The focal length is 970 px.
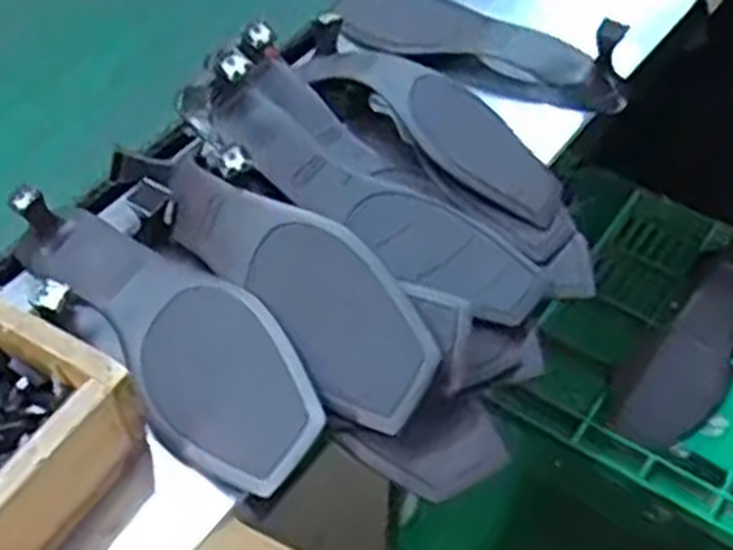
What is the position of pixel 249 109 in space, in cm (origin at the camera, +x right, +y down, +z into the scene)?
(-6.7, -9.4, 55.1)

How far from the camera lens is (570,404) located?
0.753 meters

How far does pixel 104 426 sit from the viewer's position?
17.65 inches

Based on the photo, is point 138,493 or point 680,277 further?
point 680,277

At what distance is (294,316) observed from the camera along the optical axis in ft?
1.643

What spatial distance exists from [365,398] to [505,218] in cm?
15.5

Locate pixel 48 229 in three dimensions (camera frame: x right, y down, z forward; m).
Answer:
(-0.181, -0.026, 0.552)

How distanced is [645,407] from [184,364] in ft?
1.383

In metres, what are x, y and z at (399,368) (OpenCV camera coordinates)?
(0.017, 0.047, 0.483)

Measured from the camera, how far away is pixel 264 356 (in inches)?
19.27

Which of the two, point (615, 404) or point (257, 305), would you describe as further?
point (615, 404)

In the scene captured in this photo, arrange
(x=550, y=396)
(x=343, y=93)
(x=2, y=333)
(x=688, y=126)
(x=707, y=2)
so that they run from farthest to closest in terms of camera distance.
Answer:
(x=688, y=126) > (x=707, y=2) > (x=550, y=396) > (x=343, y=93) > (x=2, y=333)

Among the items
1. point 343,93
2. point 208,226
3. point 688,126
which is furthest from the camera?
point 688,126

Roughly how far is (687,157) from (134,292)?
0.757 meters

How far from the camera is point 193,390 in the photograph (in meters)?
0.485

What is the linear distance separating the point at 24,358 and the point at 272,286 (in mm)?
128

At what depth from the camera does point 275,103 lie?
1.847 feet

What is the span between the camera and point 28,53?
742 millimetres

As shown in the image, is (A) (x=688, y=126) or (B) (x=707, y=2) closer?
(B) (x=707, y=2)

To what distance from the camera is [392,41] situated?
709 millimetres

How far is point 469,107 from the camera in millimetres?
611

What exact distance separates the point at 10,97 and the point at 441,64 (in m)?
0.320

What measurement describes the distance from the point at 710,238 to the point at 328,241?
50.8 centimetres
